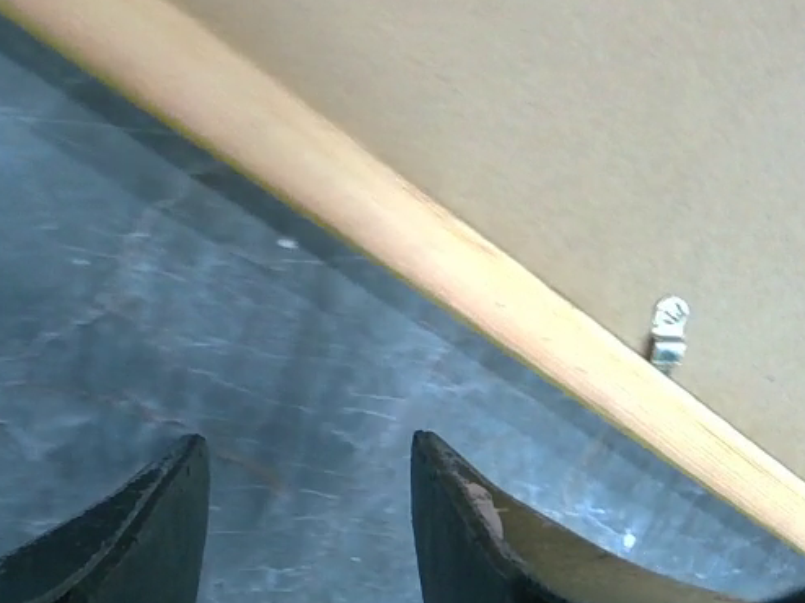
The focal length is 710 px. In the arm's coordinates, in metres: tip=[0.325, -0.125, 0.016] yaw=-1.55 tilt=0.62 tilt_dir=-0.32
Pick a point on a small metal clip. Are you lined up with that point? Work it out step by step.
Small metal clip: at (672, 308)
Going straight down, the gripper lands at: (297, 431)
Error right in the image ≈ 0.088 m
Error up in the image ≈ 0.024 m
Image right, in the arm's axes = (cos(yaw), sin(yaw)) = (cos(-1.55), sin(-1.55)) = (0.021, -1.000)
Image up, in the arm's axes = (-sin(yaw), cos(yaw)) = (1.000, 0.021)
Move = error right · image right + error up · image up = 0.088 · (0.021, -1.000) + 0.024 · (1.000, 0.021) = (0.026, -0.087) m
Target = tip + move = (0.325, -0.125) + (0.026, -0.087) = (0.351, -0.212) m
Distance to move = √(0.026² + (-0.087)²) = 0.091 m
Lined up (within 0.02 m)? 0.091 ≥ 0.02, so no
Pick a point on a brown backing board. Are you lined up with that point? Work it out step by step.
Brown backing board: at (699, 129)
Going straight down, the gripper lands at: (297, 431)
Error right in the image ≈ 0.087 m
Error up in the image ≈ 0.063 m
Image right, in the arm's axes = (cos(yaw), sin(yaw)) = (cos(-1.55), sin(-1.55)) = (0.021, -1.000)
Image up, in the arm's axes = (-sin(yaw), cos(yaw)) = (1.000, 0.021)
Move = error right · image right + error up · image up = 0.087 · (0.021, -1.000) + 0.063 · (1.000, 0.021) = (0.065, -0.086) m
Target = tip + move = (0.325, -0.125) + (0.065, -0.086) = (0.390, -0.211) m
Distance to move = √(0.065² + (-0.086)²) = 0.108 m
Lined up (within 0.02 m)? 0.108 ≥ 0.02, so no
